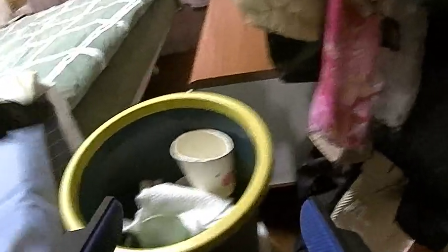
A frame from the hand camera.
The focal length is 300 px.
Was the camera aimed too far right to have the yellow-rimmed blue bin @ (138, 148) centred?
A) no
B) yes
B)

Is the yellow-rimmed blue bin @ (138, 148)'s pixel x-coordinate greater than half the image width?
A) no
B) yes
A)

